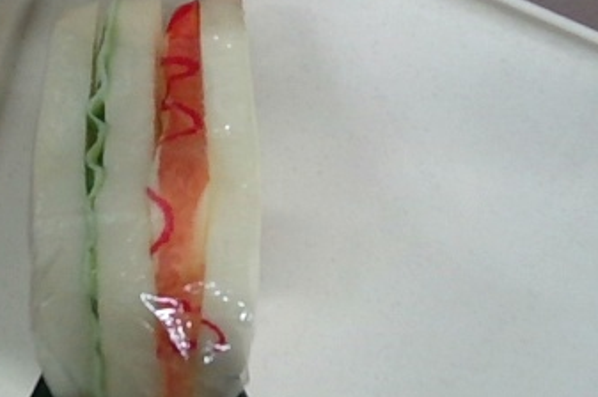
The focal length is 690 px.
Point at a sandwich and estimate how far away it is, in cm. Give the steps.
Position in the image: (144, 202)
Edge pixels: (31, 253), (258, 253)
Apparent size = 258 - 31 = 227 px
Real size ~ 4.5 cm
Distance = focal length * real size / apparent size = 690 * 4.5 / 227 = 13.7 cm
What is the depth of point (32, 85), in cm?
20.6
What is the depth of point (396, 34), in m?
0.208
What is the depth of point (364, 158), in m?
0.218
